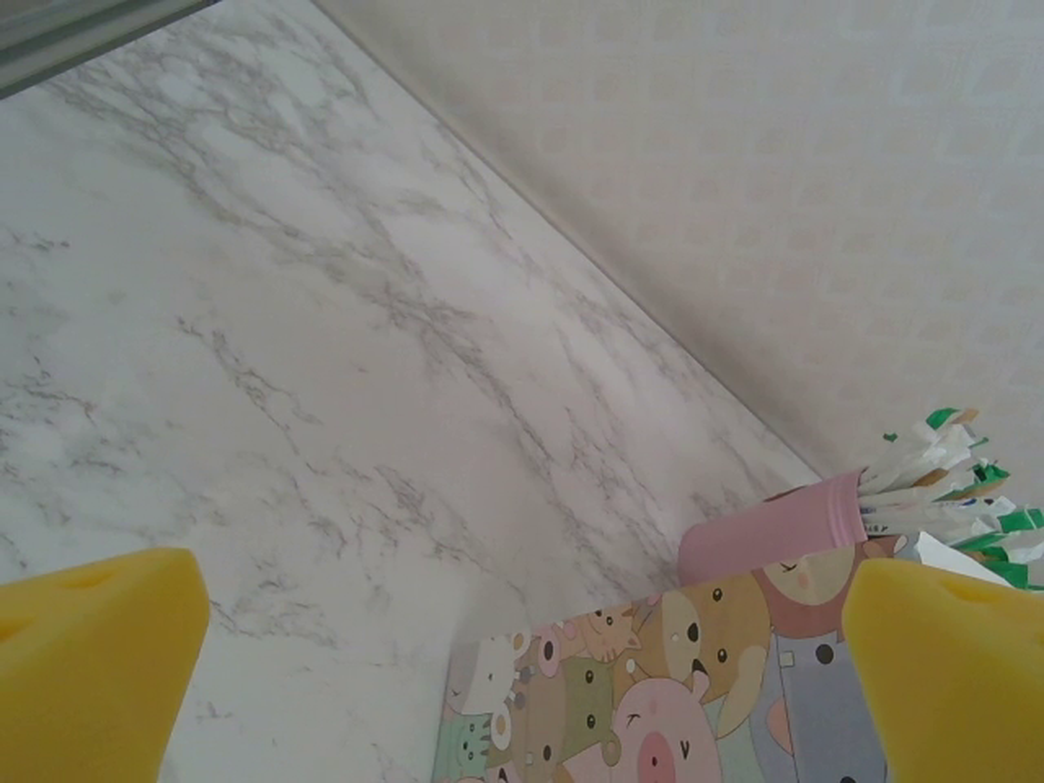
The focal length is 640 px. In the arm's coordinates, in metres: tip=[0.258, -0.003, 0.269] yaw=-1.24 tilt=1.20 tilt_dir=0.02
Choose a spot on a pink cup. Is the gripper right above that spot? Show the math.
Pink cup: at (809, 521)
Going straight down, the gripper lands at: (146, 716)
Error right in the image: about 0.362 m
Error up in the image: about 0.143 m
Image right, in the arm's axes = (cos(yaw), sin(yaw)) = (cos(-1.24), sin(-1.24)) = (0.325, -0.946)
Image up, in the arm's axes = (-sin(yaw), cos(yaw)) = (0.946, 0.325)
Move = error right * image right + error up * image up = 0.362 * (0.325, -0.946) + 0.143 * (0.946, 0.325) = (0.253, -0.296) m
Target = tip + move = (0.258, -0.003) + (0.253, -0.296) = (0.511, -0.299) m
Length of the move = sqrt(0.253^2 + (-0.296)^2) = 0.389 m
Lined up (within 0.02 m)? 0.389 >= 0.02, so no
